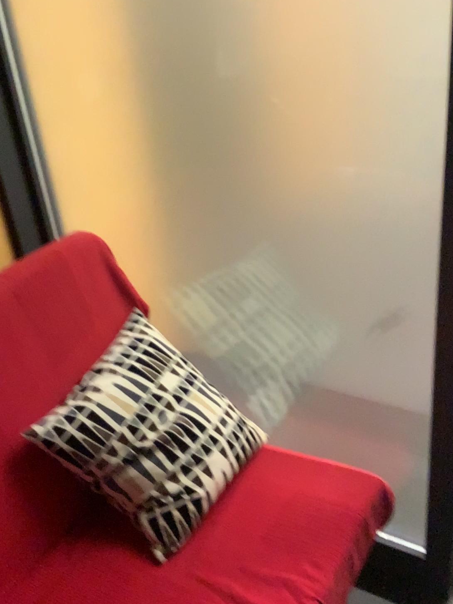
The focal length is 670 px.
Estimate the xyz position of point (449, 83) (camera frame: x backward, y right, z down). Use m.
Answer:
(-1.07, 0.35, -0.35)

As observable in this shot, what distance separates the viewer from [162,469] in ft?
4.57

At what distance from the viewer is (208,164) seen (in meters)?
1.72

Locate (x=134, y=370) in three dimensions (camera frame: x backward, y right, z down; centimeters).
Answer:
(-150, -21, 15)

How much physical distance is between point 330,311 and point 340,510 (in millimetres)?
558

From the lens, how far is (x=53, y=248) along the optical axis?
4.96ft

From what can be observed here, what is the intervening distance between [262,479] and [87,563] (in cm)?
42

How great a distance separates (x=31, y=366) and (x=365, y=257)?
34.2 inches

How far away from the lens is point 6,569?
1.33 meters

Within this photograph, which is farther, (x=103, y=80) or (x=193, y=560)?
(x=103, y=80)

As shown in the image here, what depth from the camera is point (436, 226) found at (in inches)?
46.6

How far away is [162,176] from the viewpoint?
1713 millimetres

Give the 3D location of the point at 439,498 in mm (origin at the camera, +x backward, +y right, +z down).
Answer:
(-1476, 464, 427)

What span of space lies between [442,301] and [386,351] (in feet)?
2.71

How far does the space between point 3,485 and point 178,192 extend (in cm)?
82

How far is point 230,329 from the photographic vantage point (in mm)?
1720

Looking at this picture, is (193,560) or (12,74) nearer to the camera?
(193,560)

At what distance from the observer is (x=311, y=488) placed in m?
1.46

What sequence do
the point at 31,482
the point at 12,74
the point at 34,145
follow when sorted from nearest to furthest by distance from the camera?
the point at 31,482 < the point at 12,74 < the point at 34,145

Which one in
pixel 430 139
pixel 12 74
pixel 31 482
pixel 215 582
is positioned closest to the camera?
pixel 430 139

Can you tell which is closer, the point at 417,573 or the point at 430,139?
the point at 430,139

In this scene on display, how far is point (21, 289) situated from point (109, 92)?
58cm

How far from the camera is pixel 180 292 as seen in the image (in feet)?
5.70
